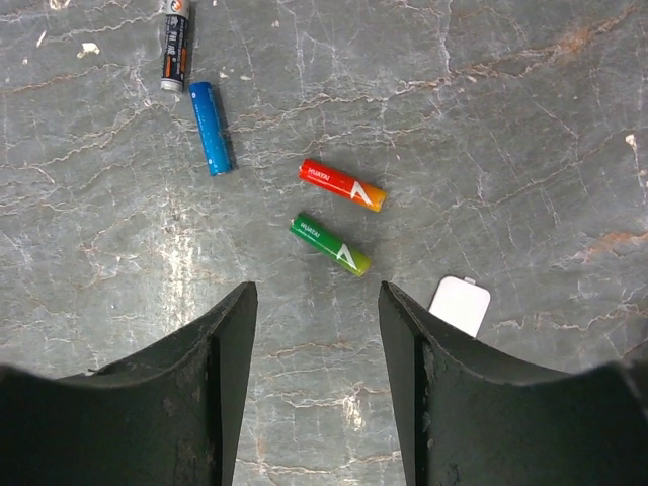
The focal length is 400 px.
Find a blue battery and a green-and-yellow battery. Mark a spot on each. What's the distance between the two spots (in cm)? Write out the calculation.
Blue battery: at (214, 128), depth ≈ 18.3 cm
Green-and-yellow battery: at (331, 244), depth ≈ 19.1 cm
Gap in the image plane ≈ 7.7 cm
Depth gap = 19.1 − 18.3 = 0.8 cm
Straight-line distance = √(gap in the image plane² + depth gap²) = √(7.7² + 0.8²) = 7.7 cm
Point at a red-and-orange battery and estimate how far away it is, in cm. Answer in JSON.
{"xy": [343, 184], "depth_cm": 18.6}
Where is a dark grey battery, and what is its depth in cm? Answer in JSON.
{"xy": [174, 46], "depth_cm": 17.8}
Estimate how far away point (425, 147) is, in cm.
19.4
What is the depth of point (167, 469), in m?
0.069
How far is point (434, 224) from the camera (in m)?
0.199
